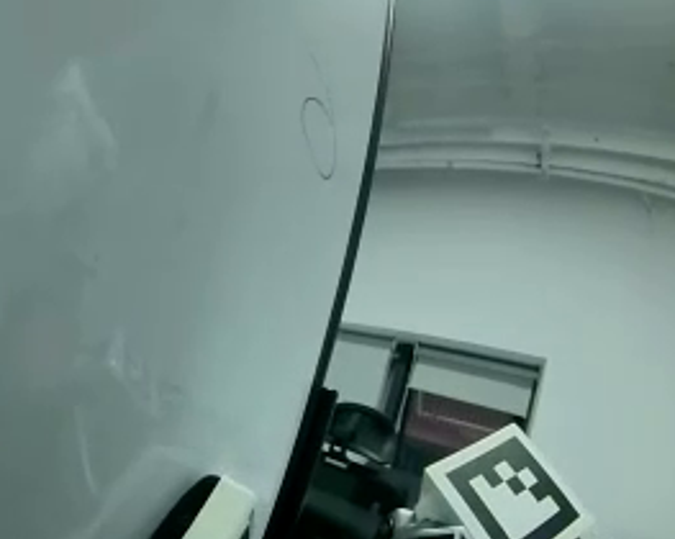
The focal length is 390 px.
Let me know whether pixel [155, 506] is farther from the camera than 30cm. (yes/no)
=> no
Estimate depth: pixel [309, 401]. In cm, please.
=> 33.2cm
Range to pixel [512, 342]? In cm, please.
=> 226.9cm
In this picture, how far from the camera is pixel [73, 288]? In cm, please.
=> 11.3cm
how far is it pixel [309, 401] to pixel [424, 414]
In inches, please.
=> 88.0in
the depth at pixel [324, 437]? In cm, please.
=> 34.7cm
